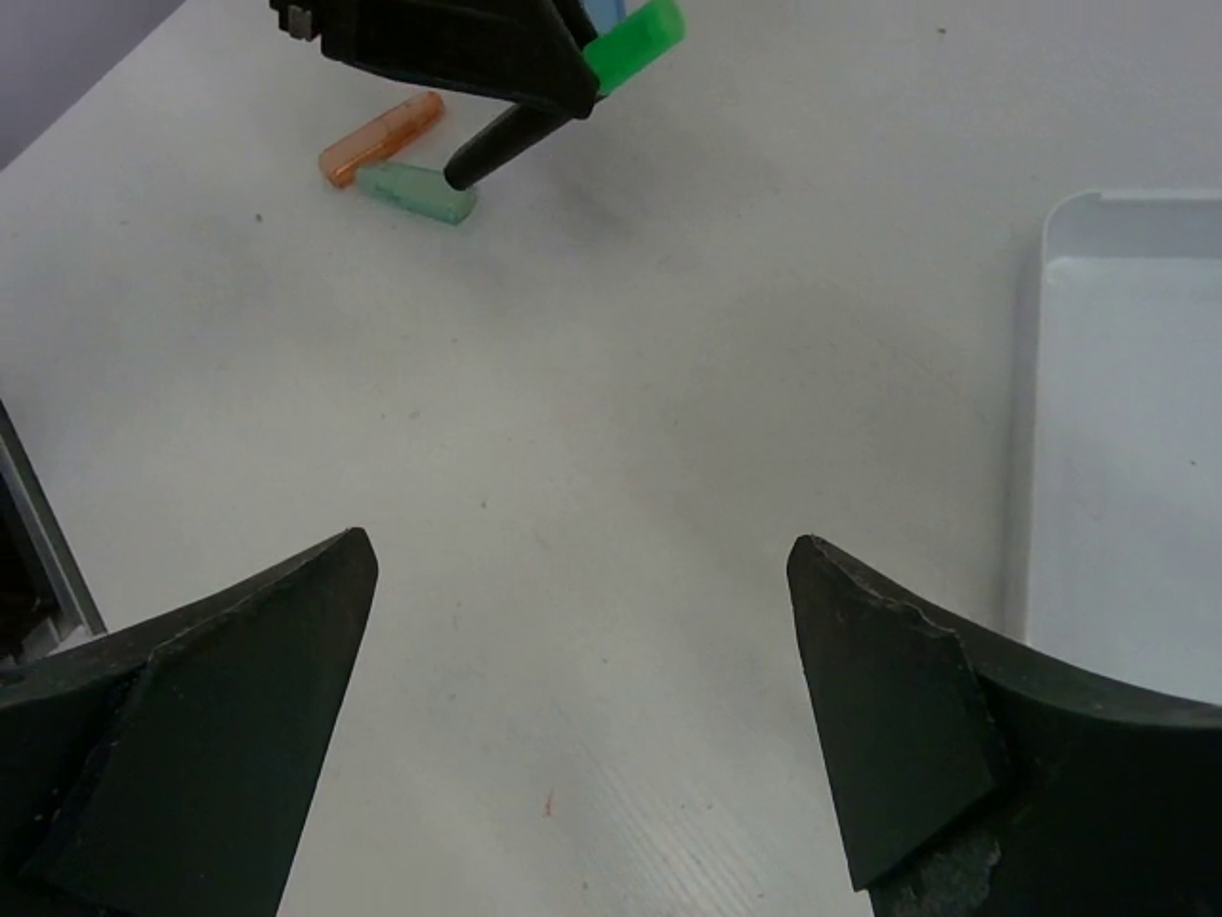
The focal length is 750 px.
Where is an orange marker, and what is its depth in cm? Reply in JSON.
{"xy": [379, 138], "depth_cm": 44.9}
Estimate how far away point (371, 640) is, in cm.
35.4
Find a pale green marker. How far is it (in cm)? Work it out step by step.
Pixel: (421, 193)
Endpoints: (407, 211), (423, 168)
Size in the image = sqrt((423 - 407)^2 + (211 - 168)^2) = 46 px
Real size: about 2.8 cm
Depth = focal length * real size / size in the image = 750 * 2.8 / 46 = 45.7 cm
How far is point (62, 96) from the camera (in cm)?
61.0
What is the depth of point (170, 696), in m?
0.08
